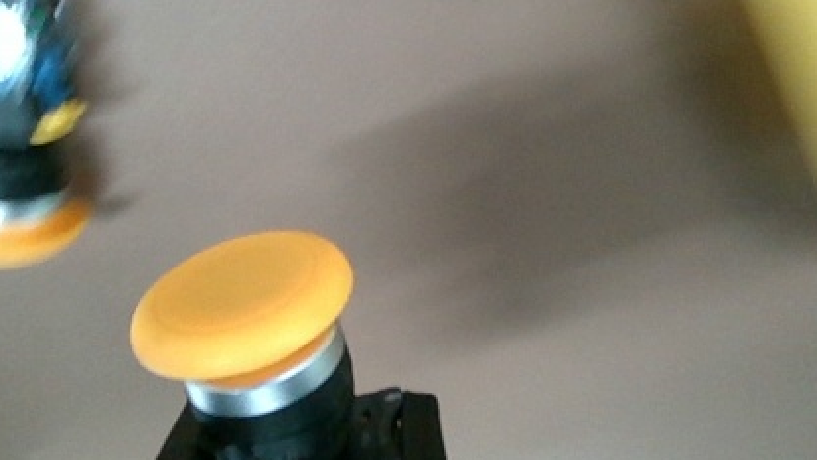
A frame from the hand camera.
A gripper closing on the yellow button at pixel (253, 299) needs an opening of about 1.6 inches.
